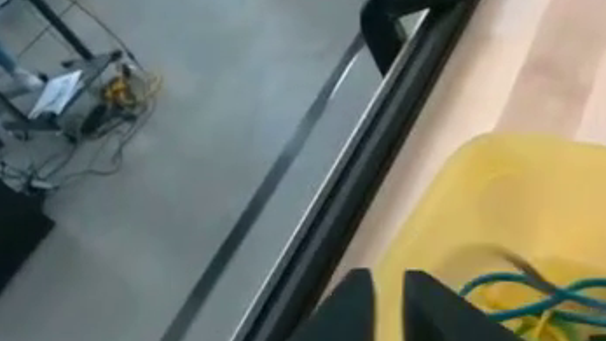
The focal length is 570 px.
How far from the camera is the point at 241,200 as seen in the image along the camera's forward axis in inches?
76.47

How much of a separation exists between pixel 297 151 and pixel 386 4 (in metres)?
1.589

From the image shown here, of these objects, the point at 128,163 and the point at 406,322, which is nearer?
the point at 406,322

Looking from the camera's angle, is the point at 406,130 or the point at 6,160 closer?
the point at 406,130

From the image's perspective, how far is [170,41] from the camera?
10.727 ft

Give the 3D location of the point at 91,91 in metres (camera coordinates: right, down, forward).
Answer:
(-1.067, -0.396, 2.952)

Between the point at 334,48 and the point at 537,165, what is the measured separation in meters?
2.168

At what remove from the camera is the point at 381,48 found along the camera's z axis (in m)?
0.405

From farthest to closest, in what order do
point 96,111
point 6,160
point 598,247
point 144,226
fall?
point 6,160 > point 96,111 > point 144,226 > point 598,247

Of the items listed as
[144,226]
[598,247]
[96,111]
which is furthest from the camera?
[96,111]

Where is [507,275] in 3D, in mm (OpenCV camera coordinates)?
(82, 42, 220)

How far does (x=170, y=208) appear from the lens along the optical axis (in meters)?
2.124

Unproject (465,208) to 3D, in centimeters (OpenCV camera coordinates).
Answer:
(6.3, 1.5, 21.7)

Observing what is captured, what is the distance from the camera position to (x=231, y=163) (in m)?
2.131

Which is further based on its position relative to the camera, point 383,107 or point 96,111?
point 96,111

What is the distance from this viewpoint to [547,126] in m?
0.286

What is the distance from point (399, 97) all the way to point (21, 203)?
2.370 meters

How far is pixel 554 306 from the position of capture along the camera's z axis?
19.7cm

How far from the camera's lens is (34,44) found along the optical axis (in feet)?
12.777

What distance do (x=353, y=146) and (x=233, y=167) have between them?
1802 millimetres

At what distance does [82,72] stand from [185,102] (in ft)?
2.495

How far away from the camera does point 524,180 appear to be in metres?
0.208

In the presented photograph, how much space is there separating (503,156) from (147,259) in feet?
6.262
